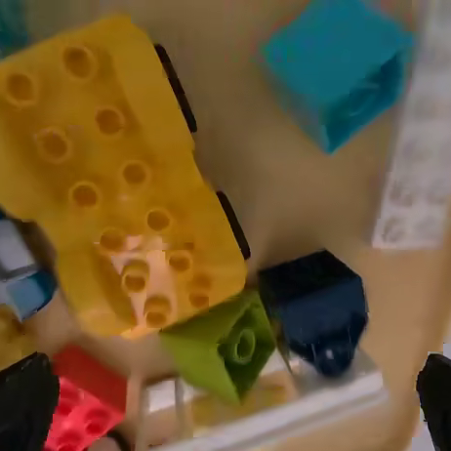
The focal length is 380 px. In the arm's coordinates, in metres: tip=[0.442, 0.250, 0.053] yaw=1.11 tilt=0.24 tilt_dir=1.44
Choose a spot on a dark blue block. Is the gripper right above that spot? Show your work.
Dark blue block: pixel (314, 305)
Where the gripper would land: (206, 291)
Error right in the picture ≈ 0.039 m
Error up in the picture ≈ -0.009 m
Picture right, in the arm's axes = (cos(yaw), sin(yaw)) = (cos(1.11), sin(1.11)) = (0.445, 0.896)
Picture up, in the arm's axes = (-sin(yaw), cos(yaw)) = (-0.896, 0.445)
Move = error right · picture right + error up · picture up = 0.039 · (0.445, 0.896) + (-0.009) · (-0.896, 0.445) = (0.025, 0.031) m
New position = tip + move = (0.442, 0.250) + (0.025, 0.031) = (0.467, 0.281) m
Distance to move = √(0.025² + 0.031²) = 0.040 m
Lined up (within 0.02 m)? 0.040 ≥ 0.02, so no
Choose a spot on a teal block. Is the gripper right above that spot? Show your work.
Teal block: pixel (340, 68)
Where the gripper would land: (206, 291)
Error right in the picture ≈ 0.046 m
Error up in the picture ≈ 0.072 m
Picture right, in the arm's axes = (cos(yaw), sin(yaw)) = (cos(1.11), sin(1.11)) = (0.445, 0.896)
Picture up, in the arm's axes = (-sin(yaw), cos(yaw)) = (-0.896, 0.445)
Move = error right · picture right + error up · picture up = 0.046 · (0.445, 0.896) + 0.072 · (-0.896, 0.445) = (-0.044, 0.073) m
New position = tip + move = (0.442, 0.250) + (-0.044, 0.073) = (0.398, 0.323) m
Distance to move = √((-0.044)² + 0.073²) = 0.085 m
Lined up (within 0.02 m)? 0.085 ≥ 0.02, so no
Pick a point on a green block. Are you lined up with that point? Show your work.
Green block: pixel (226, 347)
Where the gripper would land: (206, 291)
Error right in the picture ≈ 0.008 m
Error up in the picture ≈ -0.026 m
Picture right, in the arm's axes = (cos(yaw), sin(yaw)) = (cos(1.11), sin(1.11)) = (0.445, 0.896)
Picture up, in the arm's axes = (-sin(yaw), cos(yaw)) = (-0.896, 0.445)
Move = error right · picture right + error up · picture up = 0.008 · (0.445, 0.896) + (-0.026) · (-0.896, 0.445) = (0.027, -0.004) m
New position = tip + move = (0.442, 0.250) + (0.027, -0.004) = (0.469, 0.246) m
Distance to move = √(0.027² + (-0.004)²) = 0.027 m
Lined up (within 0.02 m)? 0.027 ≥ 0.02, so no
